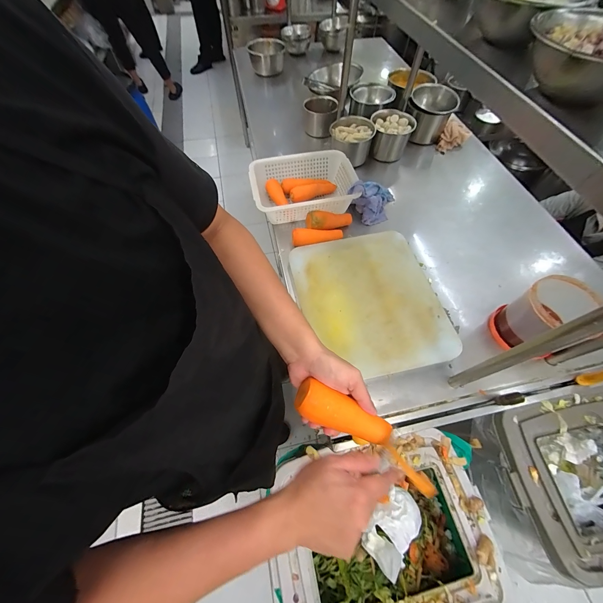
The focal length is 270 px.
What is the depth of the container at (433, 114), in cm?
102.3
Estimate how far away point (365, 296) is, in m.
0.67
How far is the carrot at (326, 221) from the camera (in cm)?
78.9
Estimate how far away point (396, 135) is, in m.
0.92
